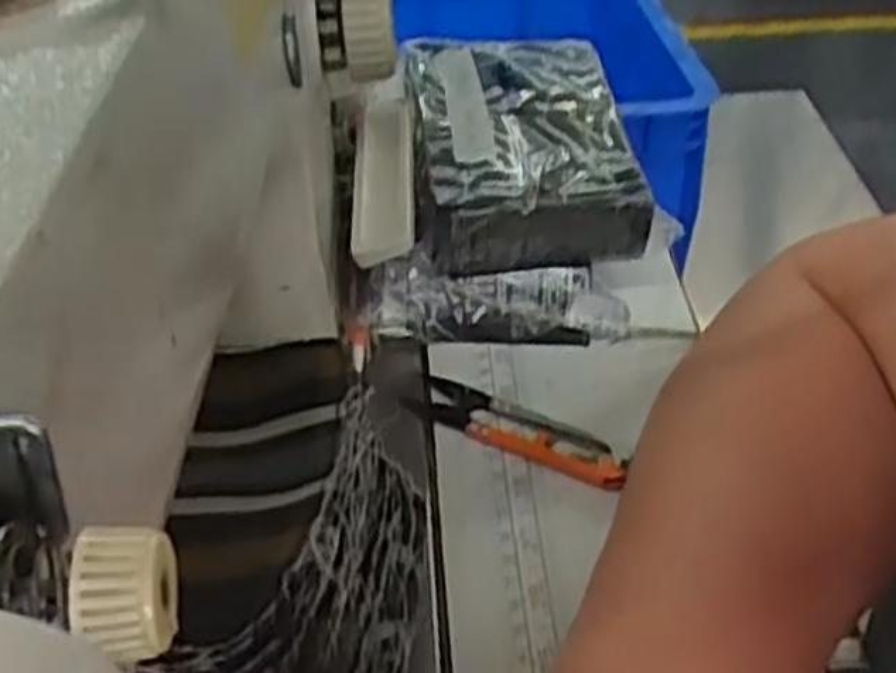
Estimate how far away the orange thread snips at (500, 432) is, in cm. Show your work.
Opposite edges: (399, 398), (624, 484)
Physical span ≈ 9.4 cm
Apparent span = √((624 - 399)² + (484 - 398)²) = 241 px
Focal length ≈ 1120 px
Distance from the camera = focal length · physical span / apparent span = 1120 · 9.4 / 241 = 43.7 cm
